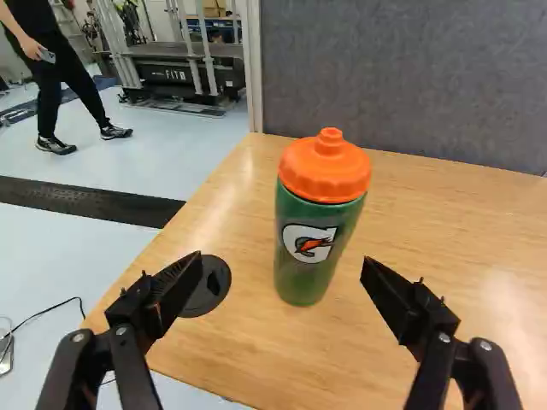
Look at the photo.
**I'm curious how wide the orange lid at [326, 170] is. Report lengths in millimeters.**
65 millimeters

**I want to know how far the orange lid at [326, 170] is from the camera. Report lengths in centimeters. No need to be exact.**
13 centimeters

